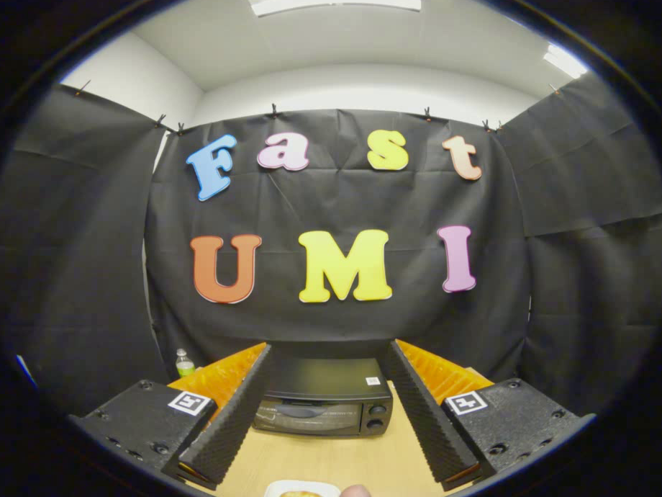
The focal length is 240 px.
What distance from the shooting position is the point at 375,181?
92.5 cm

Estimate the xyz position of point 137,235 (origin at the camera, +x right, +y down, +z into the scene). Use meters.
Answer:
(-0.808, -0.077, 0.735)

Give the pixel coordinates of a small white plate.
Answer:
(298, 487)

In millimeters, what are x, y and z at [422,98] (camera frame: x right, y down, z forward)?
(542, -1046, 1056)

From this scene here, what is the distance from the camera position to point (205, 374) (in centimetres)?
8.9

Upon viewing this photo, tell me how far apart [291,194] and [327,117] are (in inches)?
19.87

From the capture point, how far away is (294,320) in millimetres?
779

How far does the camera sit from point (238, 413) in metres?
0.07

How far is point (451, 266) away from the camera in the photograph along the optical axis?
0.82 meters

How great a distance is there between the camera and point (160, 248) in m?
0.79

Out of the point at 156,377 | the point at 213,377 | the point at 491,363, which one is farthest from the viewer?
the point at 491,363

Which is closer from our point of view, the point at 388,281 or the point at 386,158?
the point at 388,281

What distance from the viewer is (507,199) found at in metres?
0.88

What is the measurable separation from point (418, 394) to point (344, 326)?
0.73 m

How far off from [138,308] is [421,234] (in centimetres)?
119.4

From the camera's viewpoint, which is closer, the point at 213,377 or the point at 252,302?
the point at 213,377

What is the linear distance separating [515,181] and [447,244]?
63.5 cm

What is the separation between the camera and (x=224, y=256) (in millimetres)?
835

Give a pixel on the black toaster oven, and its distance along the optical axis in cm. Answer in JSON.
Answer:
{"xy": [324, 397], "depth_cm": 38.3}
